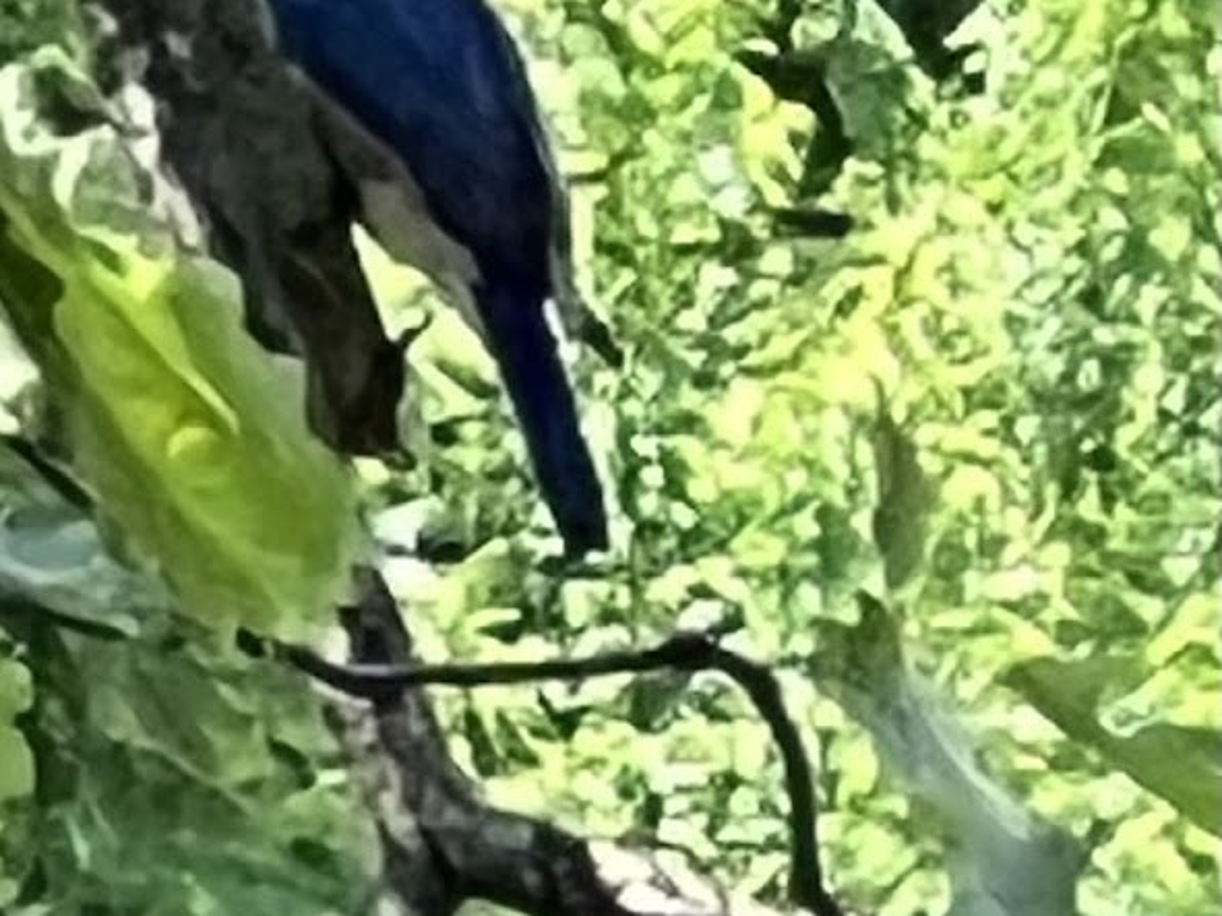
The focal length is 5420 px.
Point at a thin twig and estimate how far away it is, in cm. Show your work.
Position in the image: (637, 664)
Opposite edges: (294, 644), (815, 799)
Span in the image = sqrt((815 - 294)^2 + (799 - 644)^2) = 544 px
True span: about 10.7 cm
Distance from the camera = focal length * true span / span in the image = 5420 * 10.7 / 544 = 106.6 cm
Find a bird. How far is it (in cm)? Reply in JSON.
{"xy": [443, 108], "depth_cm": 114.7}
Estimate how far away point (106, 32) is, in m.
1.13
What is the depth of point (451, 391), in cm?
114.8
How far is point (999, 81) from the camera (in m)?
1.20
